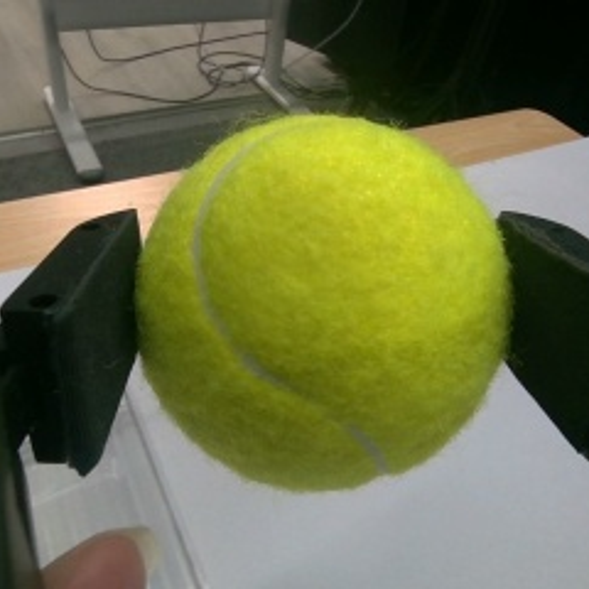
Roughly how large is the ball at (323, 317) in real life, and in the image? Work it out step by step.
Physical size ≈ 6.8 cm
Edge pixels: (323, 114), (323, 489)
Size in the image = 489 − 114 = 375 px
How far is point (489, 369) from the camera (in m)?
0.096
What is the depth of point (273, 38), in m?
1.923
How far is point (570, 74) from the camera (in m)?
1.350
